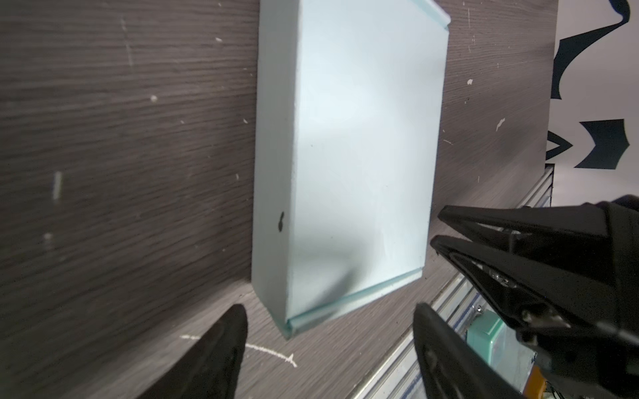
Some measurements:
Along the viewing direction, how far away is the pale blue paper box located at [363, 138]? Report lengths in cm.
10.3 cm.

Depth reading at the point at [290, 46]? Report lengths in cm.
8.4 cm.

Is the point at [106, 57] or the point at [566, 358] the nearer one?
The point at [106, 57].

Work out which of the point at [169, 356] and the point at [66, 85] is closer to the camera.
The point at [66, 85].

Depth to the point at [257, 132], please. Report lengths in cm.
11.2 cm.

